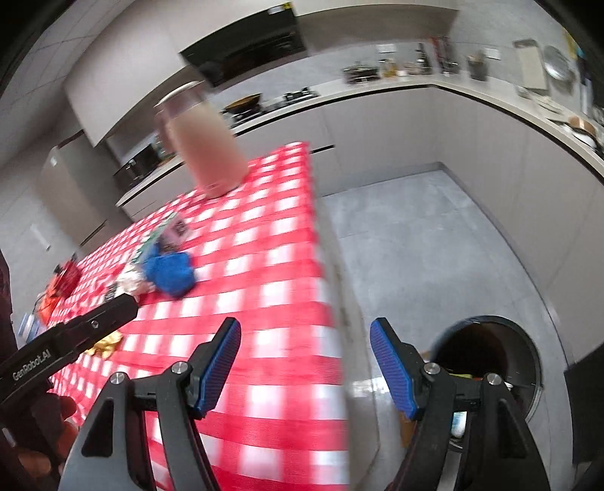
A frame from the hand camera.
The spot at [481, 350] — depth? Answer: 338 mm.
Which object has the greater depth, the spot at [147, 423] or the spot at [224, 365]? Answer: The spot at [147, 423].
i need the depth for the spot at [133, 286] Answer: 305 mm.
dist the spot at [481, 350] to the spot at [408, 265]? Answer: 919 mm.
